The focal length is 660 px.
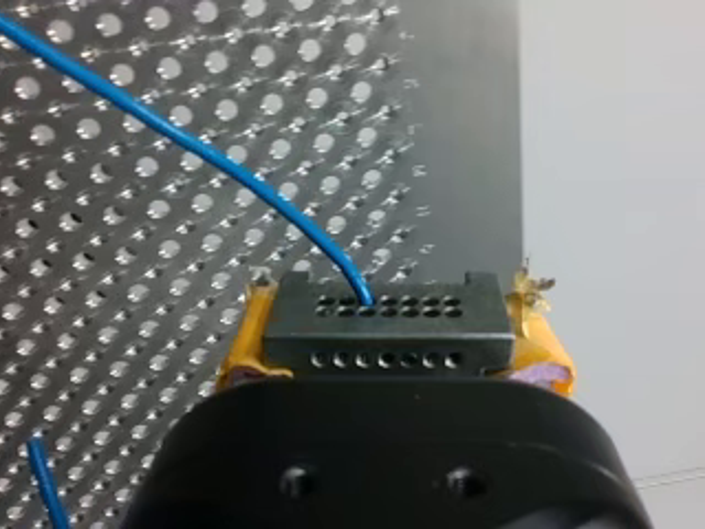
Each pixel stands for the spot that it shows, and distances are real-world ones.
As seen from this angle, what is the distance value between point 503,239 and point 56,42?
0.238m

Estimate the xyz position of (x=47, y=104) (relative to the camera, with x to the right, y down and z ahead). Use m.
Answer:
(-0.138, -0.072, 0.314)

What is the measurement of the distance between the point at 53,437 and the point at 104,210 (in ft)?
0.432

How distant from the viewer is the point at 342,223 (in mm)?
355

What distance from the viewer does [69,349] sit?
34.5cm

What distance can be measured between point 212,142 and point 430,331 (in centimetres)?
24.8

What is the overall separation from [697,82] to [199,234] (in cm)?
30.0

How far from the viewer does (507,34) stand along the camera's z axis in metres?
0.318

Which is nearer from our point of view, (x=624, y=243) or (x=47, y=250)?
(x=47, y=250)

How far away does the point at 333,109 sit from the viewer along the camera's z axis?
0.329 meters

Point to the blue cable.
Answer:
(175, 133)

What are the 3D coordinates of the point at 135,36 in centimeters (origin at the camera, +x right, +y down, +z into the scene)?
(-9.9, -10.4, 31.3)

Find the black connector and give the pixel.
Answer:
(380, 325)

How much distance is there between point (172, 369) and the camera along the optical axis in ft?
1.237

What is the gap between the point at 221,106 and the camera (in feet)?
1.068

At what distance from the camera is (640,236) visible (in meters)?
0.437

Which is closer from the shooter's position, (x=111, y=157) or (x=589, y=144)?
(x=111, y=157)

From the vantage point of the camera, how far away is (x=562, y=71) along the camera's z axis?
1.260ft
